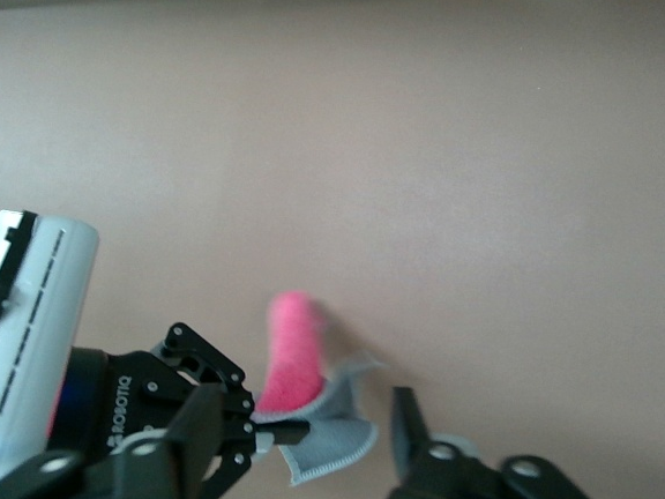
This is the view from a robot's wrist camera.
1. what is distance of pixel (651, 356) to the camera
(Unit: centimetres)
41.1
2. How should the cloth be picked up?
Pinch a loose fold or edge of the cloth between the fingers and lift it gently.
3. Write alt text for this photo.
A black robot gripper is beside a fuzzy pink object and a grey-blue cloth on a plain beige surface.
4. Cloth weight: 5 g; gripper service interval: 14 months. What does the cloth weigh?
5 g
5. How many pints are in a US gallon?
There are 8 US pints in a US gallon.
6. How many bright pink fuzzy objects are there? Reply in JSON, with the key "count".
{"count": 1}
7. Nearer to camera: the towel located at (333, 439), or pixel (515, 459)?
pixel (515, 459)
